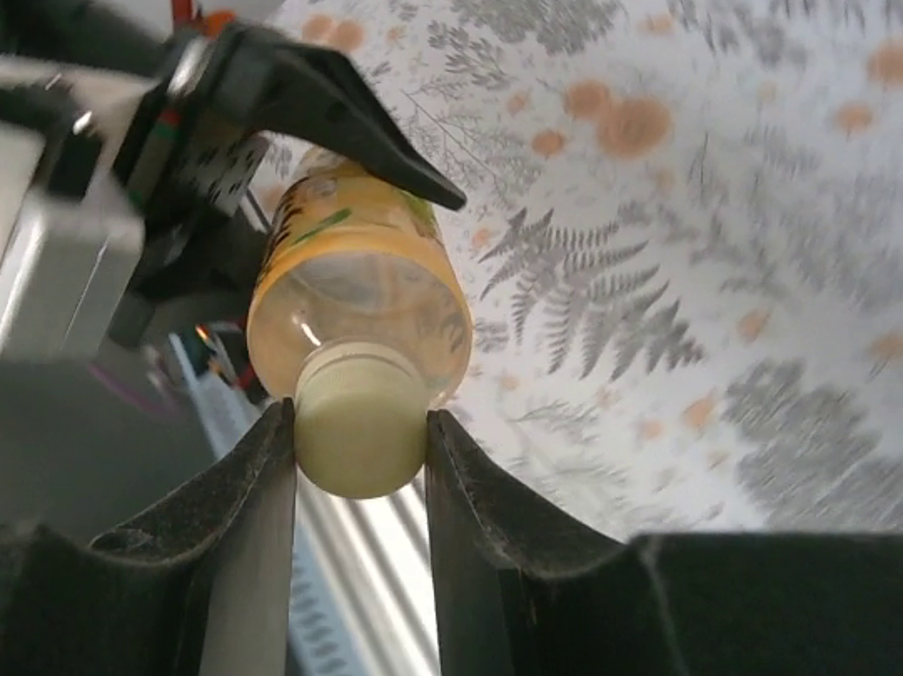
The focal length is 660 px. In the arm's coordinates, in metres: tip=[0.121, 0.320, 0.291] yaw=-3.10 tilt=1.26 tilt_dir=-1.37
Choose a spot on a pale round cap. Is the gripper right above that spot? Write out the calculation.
Pale round cap: at (359, 391)
Where the gripper would land: (364, 418)
Offset right in the picture ≈ 0.005 m
Offset up in the picture ≈ 0.003 m
Picture right, in the arm's axes = (cos(yaw), sin(yaw)) = (cos(-3.10), sin(-3.10)) = (-0.999, -0.042)
Picture up, in the arm's axes = (-sin(yaw), cos(yaw)) = (0.042, -0.999)
Move = offset right × picture right + offset up × picture up = 0.005 × (-0.999, -0.042) + 0.003 × (0.042, -0.999) = (-0.005, -0.003) m
New position = tip + move = (0.121, 0.320) + (-0.005, -0.003) = (0.116, 0.317) m
Distance to move = √((-0.005)² + (-0.003)²) = 0.006 m
Lined up (within 0.02 m)? 0.006 < 0.02, so yes
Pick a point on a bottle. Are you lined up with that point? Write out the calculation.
Bottle: at (356, 319)
Where the gripper would land: (364, 418)
Offset right in the picture ≈ -0.012 m
Offset up in the picture ≈ 0.033 m
Picture right, in the arm's axes = (cos(yaw), sin(yaw)) = (cos(-3.10), sin(-3.10)) = (-0.999, -0.042)
Picture up, in the arm's axes = (-sin(yaw), cos(yaw)) = (0.042, -0.999)
Move = offset right × picture right + offset up × picture up = -0.012 × (-0.999, -0.042) + 0.033 × (0.042, -0.999) = (0.013, -0.032) m
New position = tip + move = (0.121, 0.320) + (0.013, -0.032) = (0.134, 0.288) m
Distance to move = √(0.013² + (-0.032)²) = 0.035 m
Lined up (within 0.02 m)? 0.035 ≥ 0.02, so no
